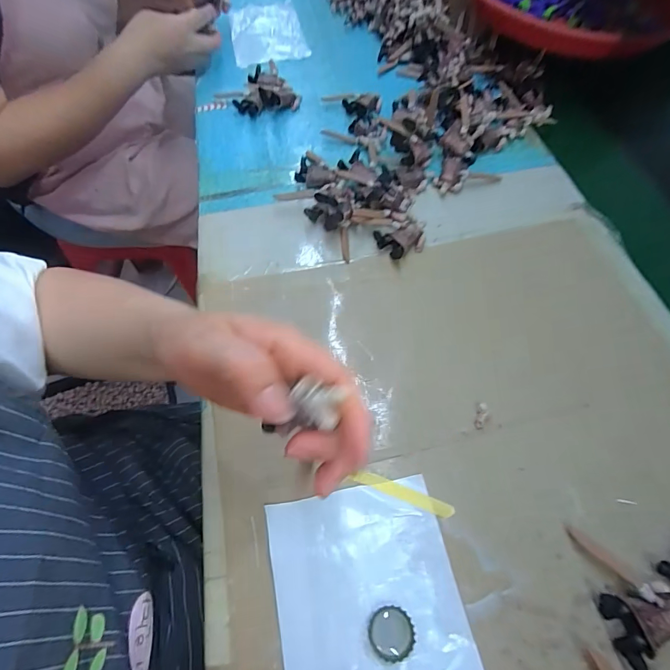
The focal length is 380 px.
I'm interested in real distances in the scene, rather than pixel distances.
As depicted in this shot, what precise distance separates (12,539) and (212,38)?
0.63 m

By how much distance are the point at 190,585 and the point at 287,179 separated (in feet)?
1.42

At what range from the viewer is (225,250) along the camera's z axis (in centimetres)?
45.5

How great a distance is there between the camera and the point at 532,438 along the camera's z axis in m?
0.30

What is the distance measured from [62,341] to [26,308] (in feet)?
0.11

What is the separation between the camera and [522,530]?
0.903ft

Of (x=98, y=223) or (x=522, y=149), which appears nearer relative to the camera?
(x=522, y=149)

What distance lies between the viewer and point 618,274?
37.8cm

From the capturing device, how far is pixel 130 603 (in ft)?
0.86

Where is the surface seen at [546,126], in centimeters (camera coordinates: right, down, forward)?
(27.0, -26.7, 48.9)

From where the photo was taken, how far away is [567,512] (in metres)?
0.28

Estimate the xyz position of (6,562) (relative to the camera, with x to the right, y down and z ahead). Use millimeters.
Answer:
(-160, 111, 186)

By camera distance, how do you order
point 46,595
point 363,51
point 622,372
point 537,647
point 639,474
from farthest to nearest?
point 363,51, point 622,372, point 639,474, point 537,647, point 46,595

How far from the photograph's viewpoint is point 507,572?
26.3 centimetres

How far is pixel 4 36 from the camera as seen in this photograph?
0.45 m

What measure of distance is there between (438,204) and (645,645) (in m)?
0.40

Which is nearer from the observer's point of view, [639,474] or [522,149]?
[639,474]

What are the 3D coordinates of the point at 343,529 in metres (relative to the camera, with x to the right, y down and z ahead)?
(0.006, 0.140, 0.275)

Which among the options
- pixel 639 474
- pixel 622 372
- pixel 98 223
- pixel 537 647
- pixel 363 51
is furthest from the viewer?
pixel 98 223

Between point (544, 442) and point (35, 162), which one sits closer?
point (544, 442)

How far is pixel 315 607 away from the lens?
0.836ft

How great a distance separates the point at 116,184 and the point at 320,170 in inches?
16.78

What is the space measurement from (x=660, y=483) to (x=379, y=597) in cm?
22.6
